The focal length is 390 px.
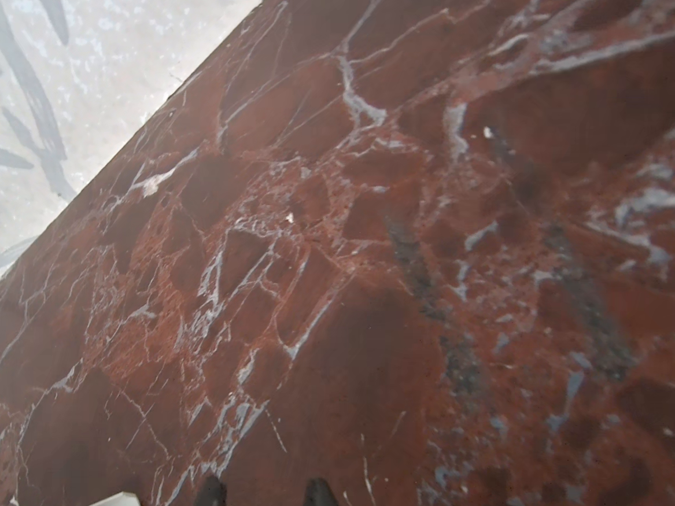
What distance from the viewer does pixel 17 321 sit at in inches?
13.16

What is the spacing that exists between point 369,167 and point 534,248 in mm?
87

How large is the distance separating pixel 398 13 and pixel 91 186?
13.08 inches

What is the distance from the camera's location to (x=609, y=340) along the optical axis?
0.140 metres

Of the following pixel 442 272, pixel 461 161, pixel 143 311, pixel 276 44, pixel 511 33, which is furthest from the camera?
pixel 276 44

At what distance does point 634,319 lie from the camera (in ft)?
0.459

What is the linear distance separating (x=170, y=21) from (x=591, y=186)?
0.388 metres

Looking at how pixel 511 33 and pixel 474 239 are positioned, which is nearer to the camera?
pixel 474 239

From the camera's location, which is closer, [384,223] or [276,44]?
[384,223]

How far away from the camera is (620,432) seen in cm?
12.8

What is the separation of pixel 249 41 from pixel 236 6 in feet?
0.287

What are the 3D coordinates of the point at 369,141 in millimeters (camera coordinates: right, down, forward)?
(15, -56, 225)

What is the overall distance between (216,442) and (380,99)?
195mm

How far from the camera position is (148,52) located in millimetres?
384

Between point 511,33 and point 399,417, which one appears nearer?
point 399,417

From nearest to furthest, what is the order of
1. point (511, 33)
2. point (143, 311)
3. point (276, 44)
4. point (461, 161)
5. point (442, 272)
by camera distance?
1. point (442, 272)
2. point (461, 161)
3. point (511, 33)
4. point (143, 311)
5. point (276, 44)

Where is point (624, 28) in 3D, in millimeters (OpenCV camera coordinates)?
(112, -84, 189)

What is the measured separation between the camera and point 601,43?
0.189 m

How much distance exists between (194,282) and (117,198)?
0.552 ft

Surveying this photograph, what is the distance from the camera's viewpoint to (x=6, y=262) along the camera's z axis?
43.6 centimetres

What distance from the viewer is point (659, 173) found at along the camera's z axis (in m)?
0.157

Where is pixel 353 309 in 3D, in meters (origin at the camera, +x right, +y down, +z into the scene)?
(0.005, 0.024, 0.182)

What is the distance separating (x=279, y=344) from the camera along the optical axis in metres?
0.190
